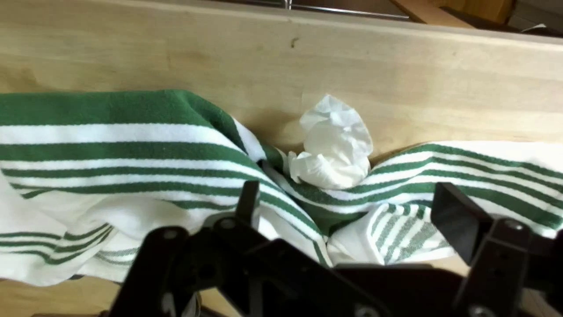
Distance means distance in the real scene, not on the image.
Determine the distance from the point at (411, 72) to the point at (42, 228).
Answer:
34.1 centimeters
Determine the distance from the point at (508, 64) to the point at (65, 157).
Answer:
30.3 centimeters
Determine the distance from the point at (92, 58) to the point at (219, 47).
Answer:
9.4 centimeters
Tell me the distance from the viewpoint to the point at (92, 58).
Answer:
23.3 centimeters
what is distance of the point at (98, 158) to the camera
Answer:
21.0 centimeters
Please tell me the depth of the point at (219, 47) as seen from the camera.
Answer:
22.4 centimeters
